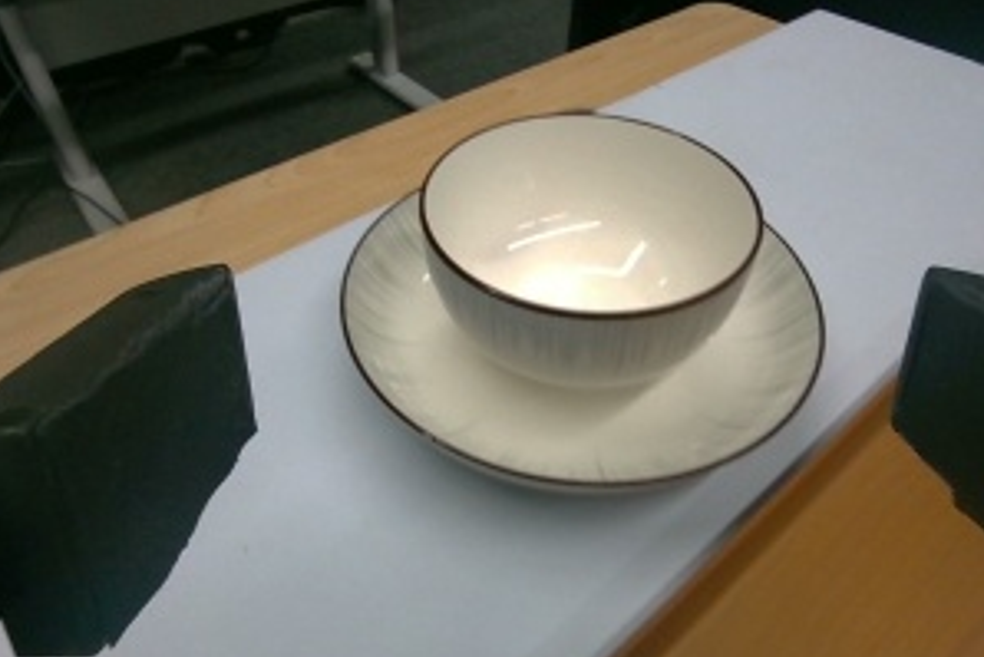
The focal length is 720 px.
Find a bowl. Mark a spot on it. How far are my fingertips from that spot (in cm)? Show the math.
Where the fingertips would meet: at (556, 299), depth: about 10.8 cm
Bowl: at (589, 219), depth: about 29.9 cm
Forward = object depth - fingertip depth = 29.9 - 10.8 = 19.1 cm
Right of the fingertips: about 2.2 cm
Down from the fingertips: about -4.2 cm
Distance = sqrt(forward^2 + right^2 + down^2) = sqrt(19.1^2 + 2.2^2 + (-4.2)^2) = 19.7 cm
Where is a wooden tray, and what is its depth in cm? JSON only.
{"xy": [856, 619], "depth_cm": 21.3}
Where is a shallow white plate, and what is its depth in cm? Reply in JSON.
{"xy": [553, 437], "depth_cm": 25.3}
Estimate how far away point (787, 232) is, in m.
0.355
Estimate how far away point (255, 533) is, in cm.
23.1
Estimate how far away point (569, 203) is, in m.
0.297
